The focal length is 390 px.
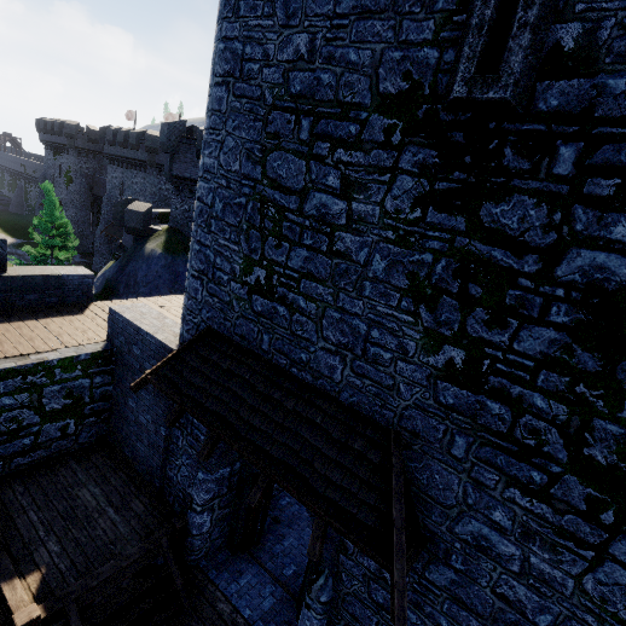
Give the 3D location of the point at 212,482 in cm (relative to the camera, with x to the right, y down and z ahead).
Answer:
(-218, 364, 829)

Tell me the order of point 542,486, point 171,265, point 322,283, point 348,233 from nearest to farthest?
point 542,486
point 348,233
point 322,283
point 171,265

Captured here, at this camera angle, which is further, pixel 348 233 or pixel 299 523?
pixel 299 523

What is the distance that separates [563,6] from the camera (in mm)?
3928

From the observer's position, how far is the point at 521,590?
15.8 feet

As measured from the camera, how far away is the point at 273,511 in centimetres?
1083

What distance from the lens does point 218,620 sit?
310 inches

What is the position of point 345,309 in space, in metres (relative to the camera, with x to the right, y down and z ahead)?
(0.48, -0.05, 5.86)

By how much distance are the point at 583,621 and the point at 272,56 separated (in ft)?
28.1

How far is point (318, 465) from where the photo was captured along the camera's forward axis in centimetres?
581

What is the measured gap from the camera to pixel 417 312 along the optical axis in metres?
5.19

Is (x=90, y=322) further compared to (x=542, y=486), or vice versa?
(x=90, y=322)

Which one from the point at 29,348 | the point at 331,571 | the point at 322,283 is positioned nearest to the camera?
the point at 322,283

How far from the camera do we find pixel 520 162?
4.30m

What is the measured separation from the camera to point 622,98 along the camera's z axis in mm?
3750

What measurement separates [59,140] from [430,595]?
215 ft

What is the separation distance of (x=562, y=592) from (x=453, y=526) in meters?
1.25

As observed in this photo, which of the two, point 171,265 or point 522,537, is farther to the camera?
point 171,265

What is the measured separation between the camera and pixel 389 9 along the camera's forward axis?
4.95 metres

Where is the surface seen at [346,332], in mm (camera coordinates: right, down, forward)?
(496, 297, 5891)

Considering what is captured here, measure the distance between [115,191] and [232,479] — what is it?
4664cm

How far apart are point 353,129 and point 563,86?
247 cm

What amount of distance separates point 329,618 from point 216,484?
329cm
